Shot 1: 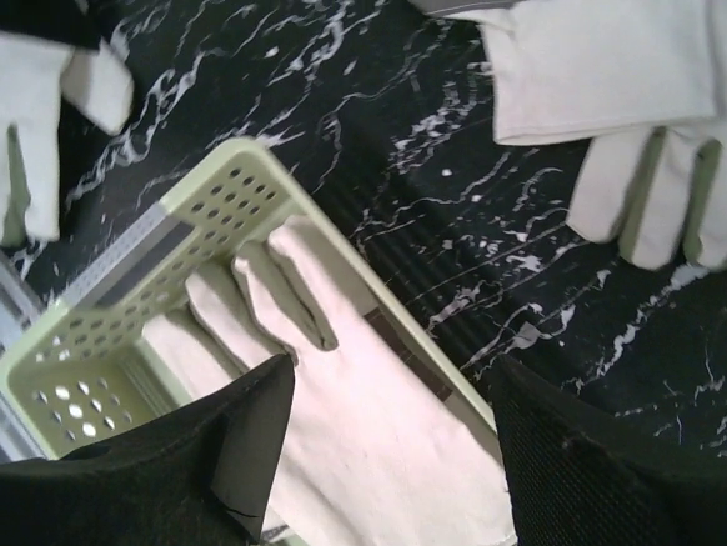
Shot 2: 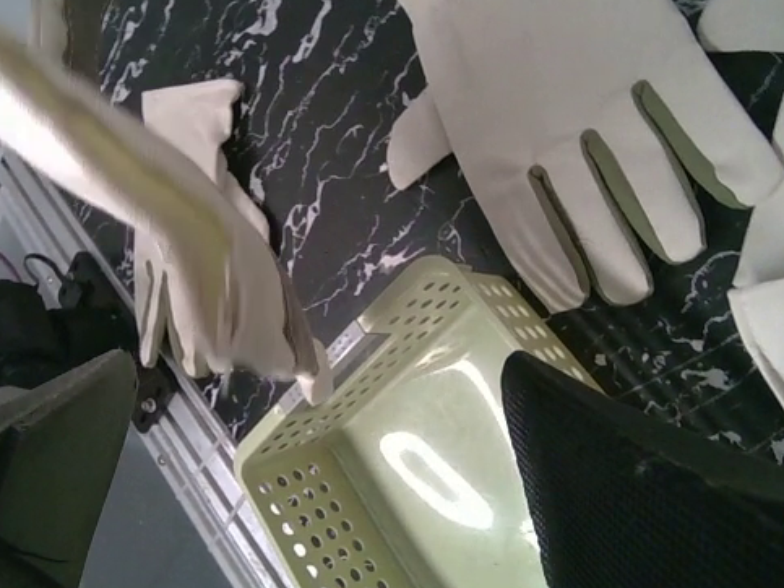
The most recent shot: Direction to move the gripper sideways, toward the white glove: right.
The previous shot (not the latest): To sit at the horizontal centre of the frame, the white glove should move left.
